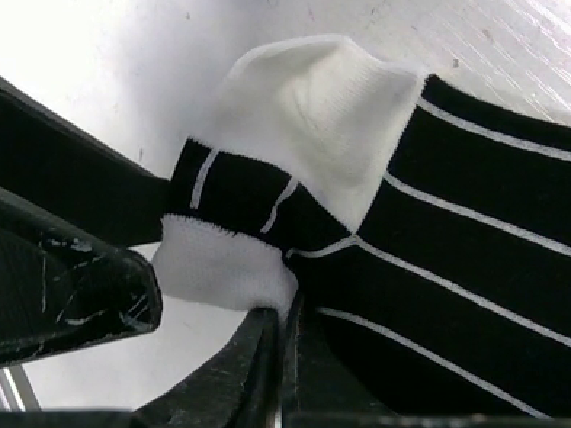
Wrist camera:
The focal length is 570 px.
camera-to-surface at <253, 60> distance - 134 mm.
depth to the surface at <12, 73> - 272 mm.
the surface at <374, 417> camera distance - 33 mm.
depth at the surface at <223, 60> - 169 mm.
